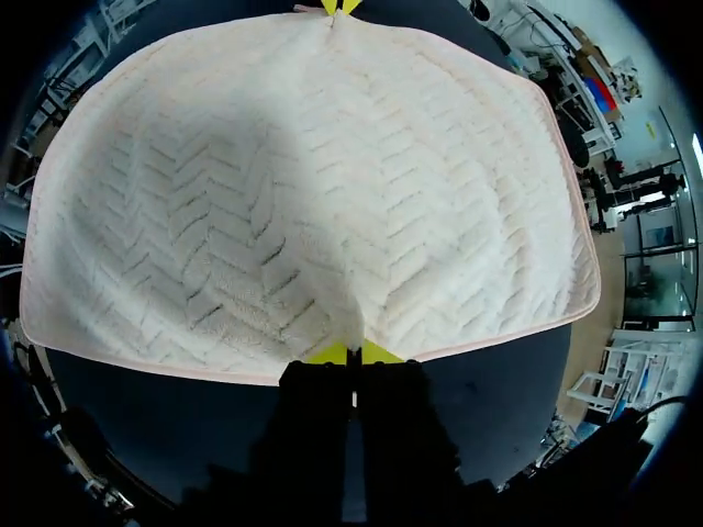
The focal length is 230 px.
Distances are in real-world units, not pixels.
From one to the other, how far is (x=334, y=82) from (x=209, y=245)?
150mm

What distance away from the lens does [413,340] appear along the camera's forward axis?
14.0cm

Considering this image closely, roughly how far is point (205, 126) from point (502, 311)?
10.53 inches

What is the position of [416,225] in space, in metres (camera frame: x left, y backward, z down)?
(-0.039, -0.145, -0.023)

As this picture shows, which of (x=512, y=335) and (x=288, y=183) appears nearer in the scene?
(x=288, y=183)

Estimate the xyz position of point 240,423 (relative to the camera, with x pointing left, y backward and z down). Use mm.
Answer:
(81, -115, 112)

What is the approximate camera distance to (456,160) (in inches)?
6.24

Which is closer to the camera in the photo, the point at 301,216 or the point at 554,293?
the point at 301,216

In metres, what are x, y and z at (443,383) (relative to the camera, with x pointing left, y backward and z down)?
(-0.066, -0.149, 0.094)

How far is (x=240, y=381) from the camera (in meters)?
0.12

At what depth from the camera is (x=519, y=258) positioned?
6.56 inches

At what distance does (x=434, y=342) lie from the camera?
0.469 feet

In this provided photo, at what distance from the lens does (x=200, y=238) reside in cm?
11.5

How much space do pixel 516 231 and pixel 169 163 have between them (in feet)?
0.92

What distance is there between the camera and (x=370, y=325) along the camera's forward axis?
134mm

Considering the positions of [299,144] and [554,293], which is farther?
[554,293]

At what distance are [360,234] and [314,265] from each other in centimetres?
3.3

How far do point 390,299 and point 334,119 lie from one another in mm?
126

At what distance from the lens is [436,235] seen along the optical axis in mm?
148

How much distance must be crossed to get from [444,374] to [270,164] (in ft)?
0.62

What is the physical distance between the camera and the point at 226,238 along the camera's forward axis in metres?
0.12
